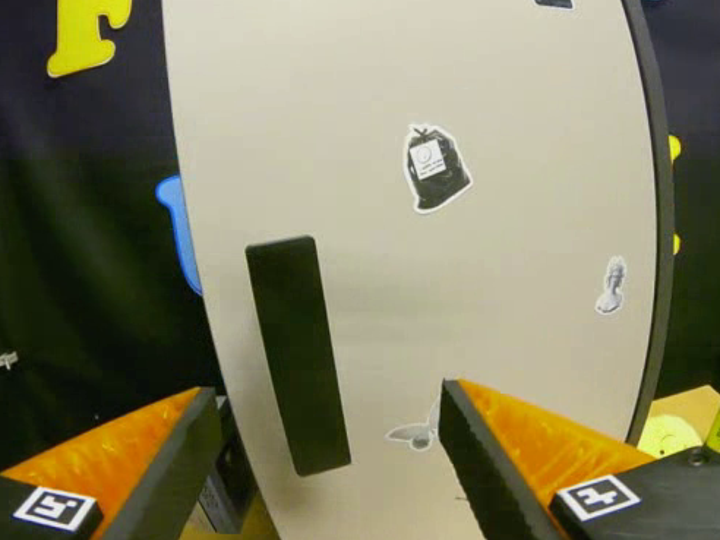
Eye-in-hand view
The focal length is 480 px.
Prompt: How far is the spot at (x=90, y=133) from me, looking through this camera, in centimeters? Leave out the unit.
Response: 74.0

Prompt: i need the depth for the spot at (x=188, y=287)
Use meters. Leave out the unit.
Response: 0.818

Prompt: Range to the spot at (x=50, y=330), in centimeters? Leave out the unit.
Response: 83.7

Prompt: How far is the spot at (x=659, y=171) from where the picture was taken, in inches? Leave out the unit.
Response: 11.8

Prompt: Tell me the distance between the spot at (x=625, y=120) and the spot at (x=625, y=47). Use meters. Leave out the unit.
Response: 0.064

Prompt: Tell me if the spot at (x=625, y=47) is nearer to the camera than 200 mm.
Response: no

